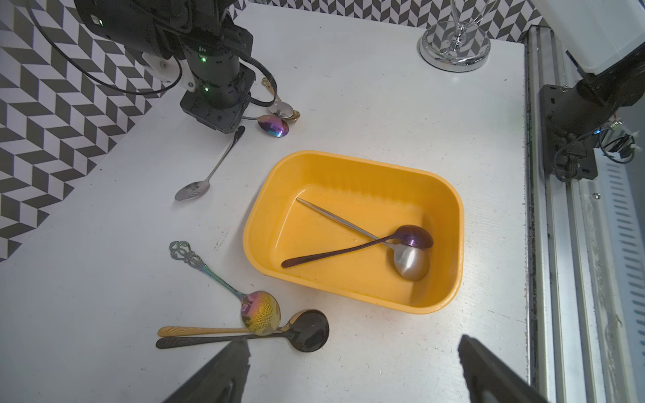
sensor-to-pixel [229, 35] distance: 0.245 m
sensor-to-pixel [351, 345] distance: 0.265 m
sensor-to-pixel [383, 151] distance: 0.387 m
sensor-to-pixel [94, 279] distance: 0.316 m
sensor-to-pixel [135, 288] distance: 0.307 m
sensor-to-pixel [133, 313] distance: 0.294 m
